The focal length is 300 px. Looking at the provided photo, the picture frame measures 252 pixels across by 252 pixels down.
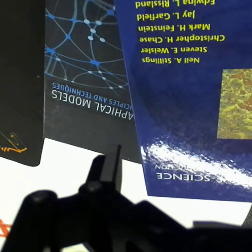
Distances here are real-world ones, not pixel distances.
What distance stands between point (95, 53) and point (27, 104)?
173mm

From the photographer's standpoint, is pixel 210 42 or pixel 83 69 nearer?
pixel 210 42

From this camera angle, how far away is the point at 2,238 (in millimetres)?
773

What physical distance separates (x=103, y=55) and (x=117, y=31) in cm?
2.8

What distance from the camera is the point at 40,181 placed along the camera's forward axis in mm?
542

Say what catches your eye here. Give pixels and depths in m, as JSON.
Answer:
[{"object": "blue book", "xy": [182, 111], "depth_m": 0.249}, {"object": "dark book", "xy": [87, 133], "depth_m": 0.349}]

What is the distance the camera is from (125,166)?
0.479 meters

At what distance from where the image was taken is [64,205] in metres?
0.112

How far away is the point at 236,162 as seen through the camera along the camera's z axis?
281mm

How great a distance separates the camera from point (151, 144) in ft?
0.935

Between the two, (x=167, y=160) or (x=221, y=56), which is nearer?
(x=221, y=56)

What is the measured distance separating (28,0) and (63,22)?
0.072 m

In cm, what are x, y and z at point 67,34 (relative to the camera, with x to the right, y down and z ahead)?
(-5.1, -8.1, 26.2)

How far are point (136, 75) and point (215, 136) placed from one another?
0.092 meters

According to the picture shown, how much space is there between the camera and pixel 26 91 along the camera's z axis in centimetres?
38.6

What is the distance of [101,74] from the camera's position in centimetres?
28.5

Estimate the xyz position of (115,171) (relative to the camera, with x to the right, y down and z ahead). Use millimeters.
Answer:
(-4, 20, 128)

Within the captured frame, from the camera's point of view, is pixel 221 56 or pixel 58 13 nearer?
pixel 221 56
